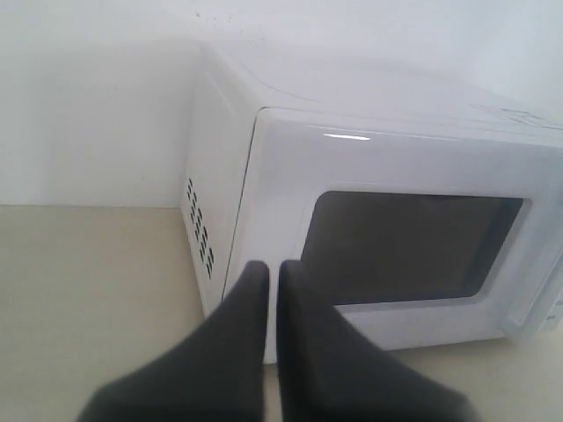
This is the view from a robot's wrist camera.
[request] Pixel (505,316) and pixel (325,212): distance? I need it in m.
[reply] The segment joining pixel (505,316) and pixel (325,212) has a length of 0.27 metres.
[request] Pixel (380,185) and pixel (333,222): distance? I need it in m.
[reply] The segment joining pixel (380,185) and pixel (333,222) has a length of 0.05 metres.
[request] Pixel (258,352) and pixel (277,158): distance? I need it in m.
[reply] The segment joining pixel (258,352) and pixel (277,158) has a length of 0.24 metres.
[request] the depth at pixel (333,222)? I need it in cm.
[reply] The range from the camera to pixel (333,222) is 35 centimetres.
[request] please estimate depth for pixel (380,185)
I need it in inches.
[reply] The depth of pixel (380,185) is 13 inches.
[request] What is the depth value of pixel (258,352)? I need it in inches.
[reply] The camera sees pixel (258,352) at a depth of 3 inches.
